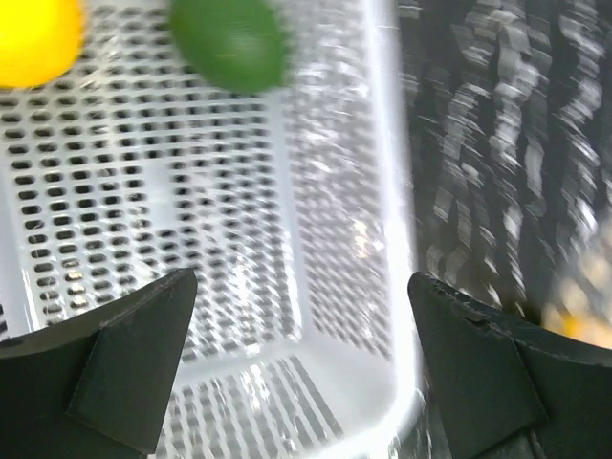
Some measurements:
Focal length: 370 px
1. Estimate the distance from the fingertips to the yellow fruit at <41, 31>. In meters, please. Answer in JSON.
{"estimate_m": 0.172}
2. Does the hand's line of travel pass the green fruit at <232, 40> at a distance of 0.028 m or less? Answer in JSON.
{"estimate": false}
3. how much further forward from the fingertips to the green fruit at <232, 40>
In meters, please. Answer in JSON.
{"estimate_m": 0.144}
